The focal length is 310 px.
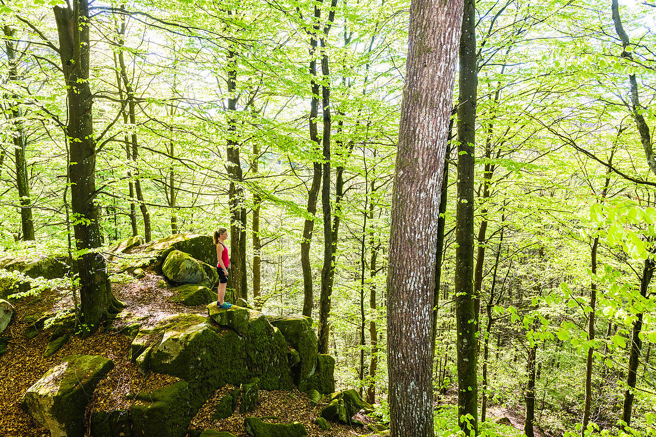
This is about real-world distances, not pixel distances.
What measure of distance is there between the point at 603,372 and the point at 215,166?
2132 centimetres

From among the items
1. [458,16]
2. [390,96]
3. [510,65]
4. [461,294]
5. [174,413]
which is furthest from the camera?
[390,96]

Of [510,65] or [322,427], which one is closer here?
[322,427]

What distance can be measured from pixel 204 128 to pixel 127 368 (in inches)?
187

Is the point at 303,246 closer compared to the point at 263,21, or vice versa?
the point at 263,21

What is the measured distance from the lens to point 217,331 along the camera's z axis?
6188mm

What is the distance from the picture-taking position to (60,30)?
5.43 metres

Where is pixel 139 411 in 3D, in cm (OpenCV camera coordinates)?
(-273, 279, 454)

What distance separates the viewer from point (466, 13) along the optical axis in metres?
5.55

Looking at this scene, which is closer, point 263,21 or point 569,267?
point 263,21

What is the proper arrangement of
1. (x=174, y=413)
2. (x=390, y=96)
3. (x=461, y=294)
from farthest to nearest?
(x=390, y=96) > (x=461, y=294) > (x=174, y=413)

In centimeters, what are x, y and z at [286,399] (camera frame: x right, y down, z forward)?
(-90, 394, 683)

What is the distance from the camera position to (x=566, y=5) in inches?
257

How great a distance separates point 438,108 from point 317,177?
6852mm

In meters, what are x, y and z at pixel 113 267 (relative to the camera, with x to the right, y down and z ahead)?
(-4.63, 1.07, 6.73)

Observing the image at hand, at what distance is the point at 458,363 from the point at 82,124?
805 centimetres

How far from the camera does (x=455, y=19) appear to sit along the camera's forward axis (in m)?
3.21

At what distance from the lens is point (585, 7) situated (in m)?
7.60

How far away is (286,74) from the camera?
7.36 m

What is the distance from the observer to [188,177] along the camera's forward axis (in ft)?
38.0

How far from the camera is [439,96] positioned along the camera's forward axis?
3244 mm

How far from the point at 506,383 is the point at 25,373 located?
20040 millimetres

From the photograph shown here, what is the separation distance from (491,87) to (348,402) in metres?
9.02
